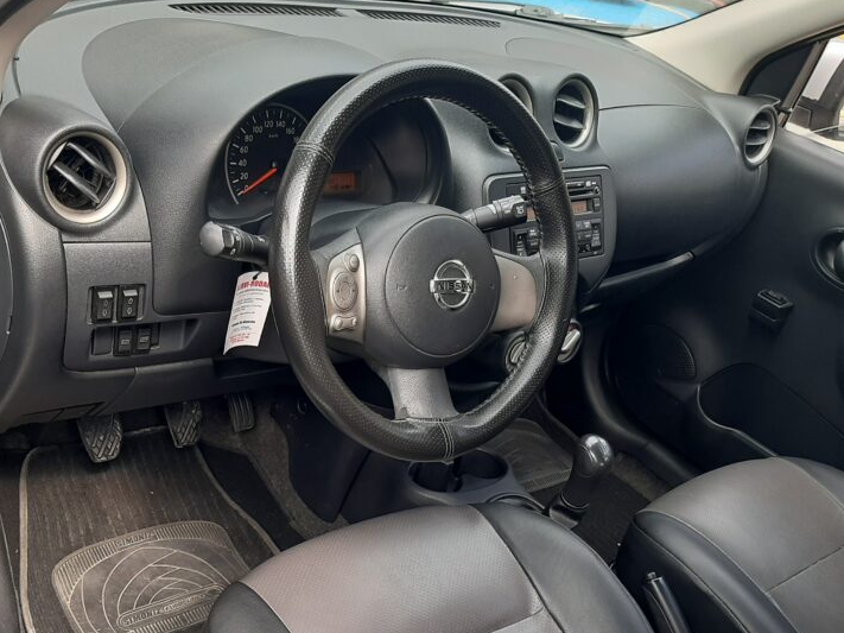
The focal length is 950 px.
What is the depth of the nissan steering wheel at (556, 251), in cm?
93.5
